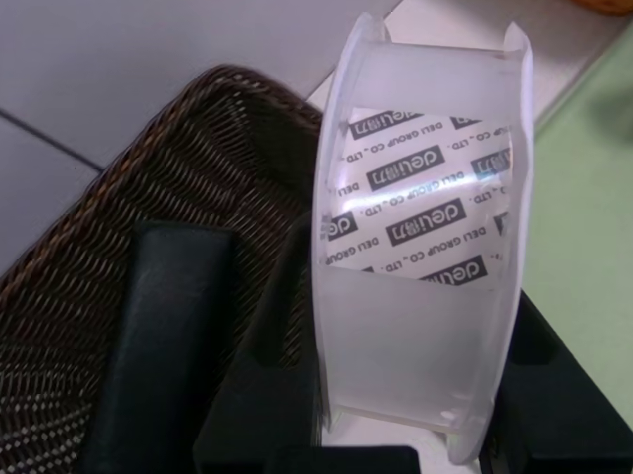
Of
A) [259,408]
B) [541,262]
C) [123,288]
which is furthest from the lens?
[123,288]

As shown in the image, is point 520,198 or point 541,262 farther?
point 541,262

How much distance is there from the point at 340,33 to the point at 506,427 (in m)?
0.360

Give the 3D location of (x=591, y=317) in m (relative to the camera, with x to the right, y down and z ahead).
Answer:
(0.189, 0.056, 0.298)

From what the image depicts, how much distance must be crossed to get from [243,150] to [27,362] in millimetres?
210

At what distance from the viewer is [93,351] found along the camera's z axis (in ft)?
1.184

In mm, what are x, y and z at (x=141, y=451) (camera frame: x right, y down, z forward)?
(-110, 135, 288)

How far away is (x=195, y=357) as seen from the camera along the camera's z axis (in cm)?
31.4

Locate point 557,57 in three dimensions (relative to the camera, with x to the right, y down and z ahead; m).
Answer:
(0.195, -0.145, 0.356)

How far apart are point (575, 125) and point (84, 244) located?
1.185 feet

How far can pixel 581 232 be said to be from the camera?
0.314m

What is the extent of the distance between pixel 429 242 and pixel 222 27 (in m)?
0.256

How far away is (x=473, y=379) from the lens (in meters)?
0.083

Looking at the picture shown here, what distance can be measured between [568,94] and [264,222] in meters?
0.258

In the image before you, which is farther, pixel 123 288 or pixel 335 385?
pixel 123 288

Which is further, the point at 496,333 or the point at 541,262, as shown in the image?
the point at 541,262

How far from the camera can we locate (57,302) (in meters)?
0.309

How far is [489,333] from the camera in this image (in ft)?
0.262

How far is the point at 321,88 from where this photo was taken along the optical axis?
0.398 meters

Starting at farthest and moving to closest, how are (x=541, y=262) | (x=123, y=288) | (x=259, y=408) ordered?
(x=123, y=288), (x=541, y=262), (x=259, y=408)

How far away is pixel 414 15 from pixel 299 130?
0.658 ft

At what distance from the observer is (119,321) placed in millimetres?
310

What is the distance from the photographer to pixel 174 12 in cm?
25.9
